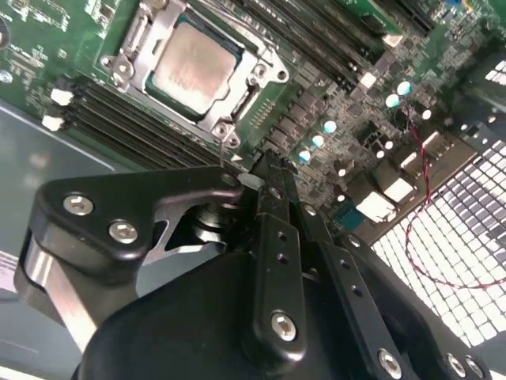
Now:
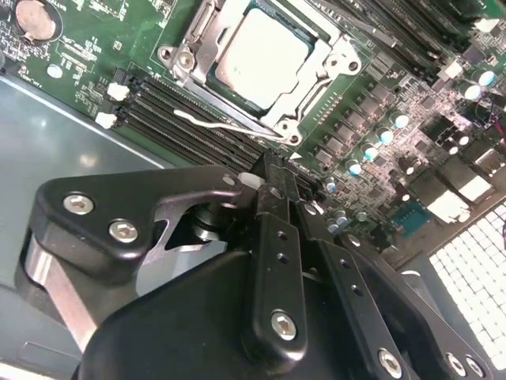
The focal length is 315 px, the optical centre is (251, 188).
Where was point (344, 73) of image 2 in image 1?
[274, 81]
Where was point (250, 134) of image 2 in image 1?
[191, 137]
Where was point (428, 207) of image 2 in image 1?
[357, 208]
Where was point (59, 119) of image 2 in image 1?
[12, 121]
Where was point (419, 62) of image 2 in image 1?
[342, 72]
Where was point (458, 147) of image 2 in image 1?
[386, 151]
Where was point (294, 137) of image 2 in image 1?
[233, 140]
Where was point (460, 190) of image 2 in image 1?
[385, 191]
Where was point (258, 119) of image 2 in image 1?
[196, 124]
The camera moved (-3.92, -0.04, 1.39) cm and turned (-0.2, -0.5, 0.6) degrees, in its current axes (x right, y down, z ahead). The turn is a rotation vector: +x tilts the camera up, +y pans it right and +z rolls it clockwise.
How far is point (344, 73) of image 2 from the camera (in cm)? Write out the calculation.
Match in image 1: (274, 81)
Lens distortion: small
Without the rotation = (274, 81) rotated by (0.2, 0.5, -0.6) degrees = (276, 79)
Disparity in x = 276 - 344 = -68 px
Pixels from centre = 276 - 251 = 25 px
Depth = (focal length * move right - pixels from centre * move ahead) / disparity = (315 * (-3.92) - 25 * 1.39) / (-68) = (-1234.8 - 34.75) / (-68) = -1269.55 / (-68) = 18.7 cm
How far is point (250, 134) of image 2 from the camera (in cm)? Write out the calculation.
Match in image 1: (191, 137)
Lens distortion: small
Without the rotation = (191, 137) rotated by (0.2, 0.5, -0.6) degrees = (193, 137)
Disparity in x = 193 - 250 = -57 px
Pixels from centre = 193 - 251 = -58 px
Depth = (focal length * move right - pixels from centre * move ahead) / disparity = (315 * (-3.92) - (-58) * 1.39) / (-57) = (-1234.8 - (-80.62)) / (-57) = -1154.18 / (-57) = 20.2 cm
